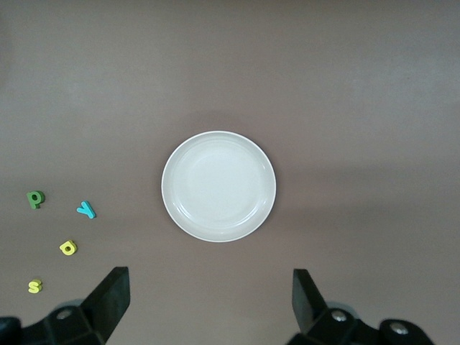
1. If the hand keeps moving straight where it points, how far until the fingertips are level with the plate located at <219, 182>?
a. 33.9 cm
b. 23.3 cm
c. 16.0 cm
a
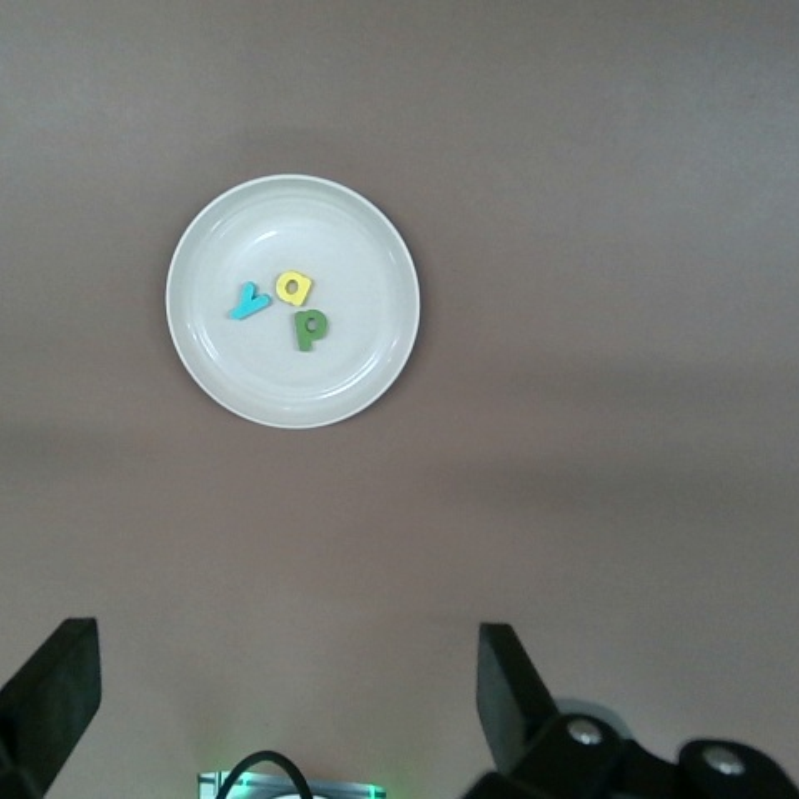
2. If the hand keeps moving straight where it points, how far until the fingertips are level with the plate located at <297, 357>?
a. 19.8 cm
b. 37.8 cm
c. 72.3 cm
b
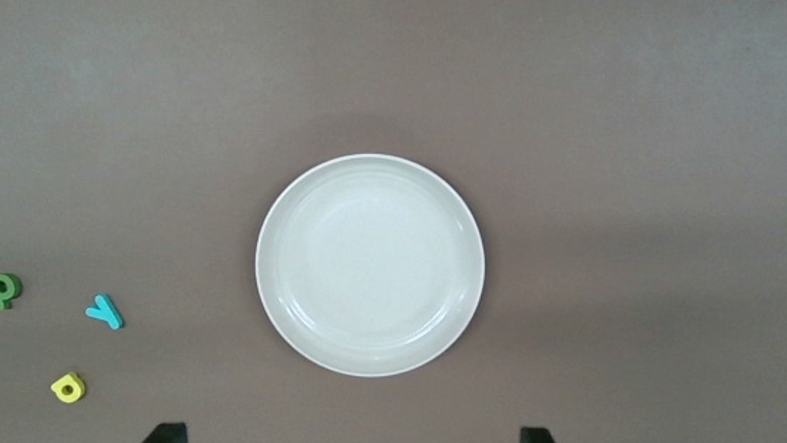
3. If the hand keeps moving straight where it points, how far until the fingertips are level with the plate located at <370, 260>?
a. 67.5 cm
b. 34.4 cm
b
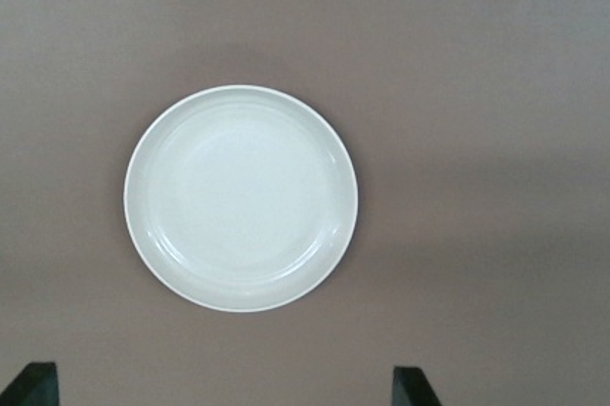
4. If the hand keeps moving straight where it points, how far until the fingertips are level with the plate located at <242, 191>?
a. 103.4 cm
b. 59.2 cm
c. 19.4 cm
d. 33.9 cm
d
